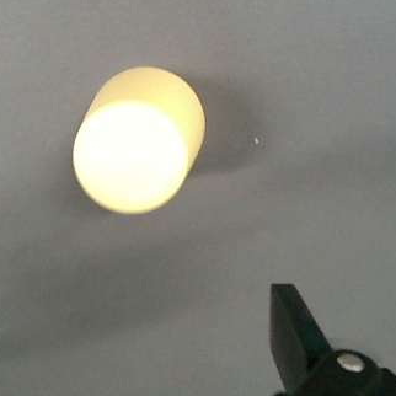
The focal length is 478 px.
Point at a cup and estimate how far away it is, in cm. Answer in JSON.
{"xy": [137, 150], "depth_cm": 22.6}
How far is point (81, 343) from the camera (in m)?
0.35
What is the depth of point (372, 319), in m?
0.34
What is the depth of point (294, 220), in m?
0.32
